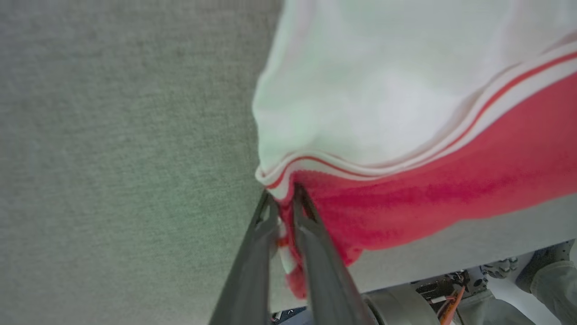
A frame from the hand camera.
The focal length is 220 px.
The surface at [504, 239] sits 6 inches from the camera.
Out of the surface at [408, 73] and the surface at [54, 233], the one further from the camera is the surface at [54, 233].
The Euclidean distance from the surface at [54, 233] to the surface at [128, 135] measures 3 inches.
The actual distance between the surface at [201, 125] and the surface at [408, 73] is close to 3 inches.
